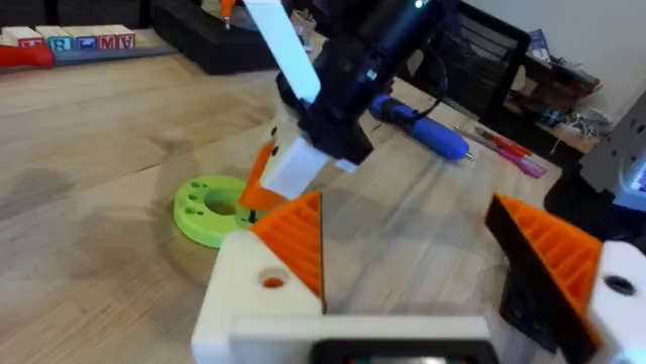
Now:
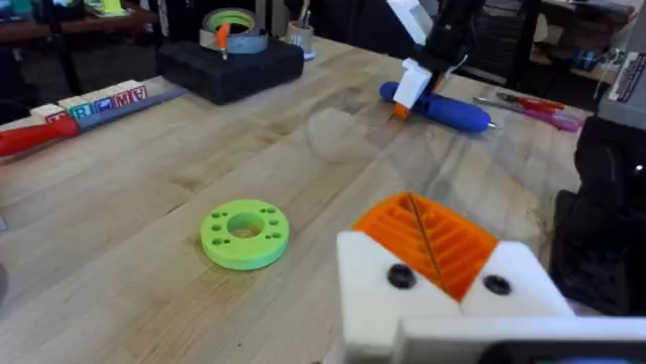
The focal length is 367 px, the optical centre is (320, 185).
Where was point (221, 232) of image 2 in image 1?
[196, 202]
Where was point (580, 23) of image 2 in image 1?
[553, 83]
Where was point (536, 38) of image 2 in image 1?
[513, 87]
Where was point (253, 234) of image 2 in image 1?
[230, 212]
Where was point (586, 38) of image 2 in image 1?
[555, 98]
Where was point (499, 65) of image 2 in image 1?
[475, 103]
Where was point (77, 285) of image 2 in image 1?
[27, 226]
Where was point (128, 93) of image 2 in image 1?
[115, 38]
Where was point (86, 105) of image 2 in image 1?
[67, 38]
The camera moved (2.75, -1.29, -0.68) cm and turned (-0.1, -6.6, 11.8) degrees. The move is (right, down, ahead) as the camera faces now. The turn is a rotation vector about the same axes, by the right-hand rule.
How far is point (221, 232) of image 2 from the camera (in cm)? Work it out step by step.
In image 1: (196, 202)
Lens distortion: small
With the camera's turn undone = (196, 202) rotated by (0.1, 6.6, -11.8) degrees = (247, 221)
Parallax in x = 247 - 221 = 26 px
Pixels from centre = 247 - 320 = -73 px
Depth = (focal length × move right - pixels from centre × move ahead) / parallax = (367 × 2.75 - (-73) × (-0.68)) / 26 = (1009.25 - 49.64) / 26 = 959.61 / 26 = 36.9 cm
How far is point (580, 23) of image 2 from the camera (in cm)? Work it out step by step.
In image 1: (553, 83)
Lens distortion: small
With the camera's turn undone = (553, 83) rotated by (0.1, 6.6, -11.8) degrees = (588, 20)
Parallax in x = 588 - 580 = 8 px, too small to triangulate
Depth ≈ 169.5 cm
